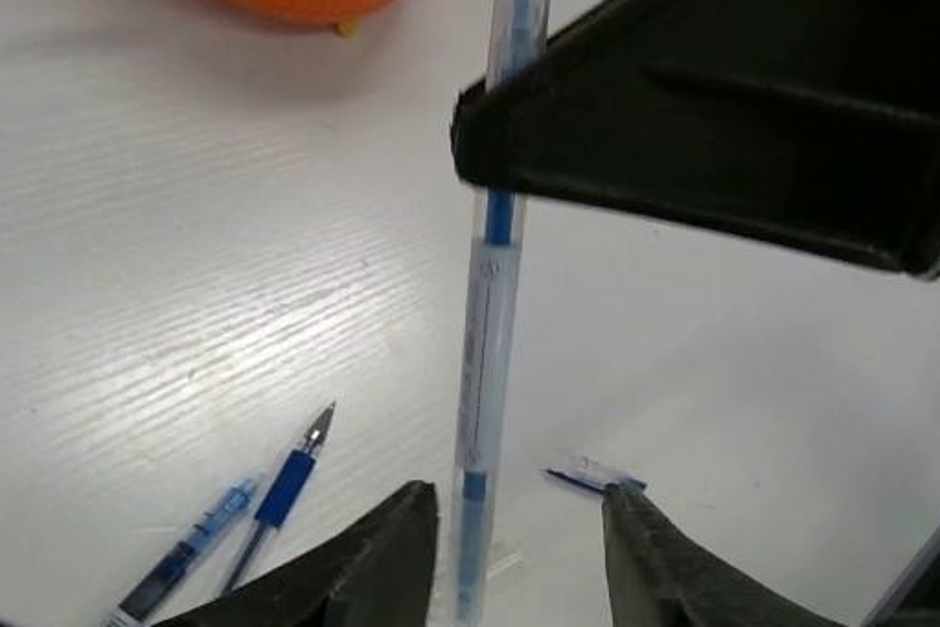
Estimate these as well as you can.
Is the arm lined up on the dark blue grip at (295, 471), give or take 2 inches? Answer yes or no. no
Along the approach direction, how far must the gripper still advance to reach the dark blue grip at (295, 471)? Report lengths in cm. 7.1 centimeters
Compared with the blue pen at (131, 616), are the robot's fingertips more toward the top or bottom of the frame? top
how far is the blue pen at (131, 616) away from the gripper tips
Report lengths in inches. 6.2 inches
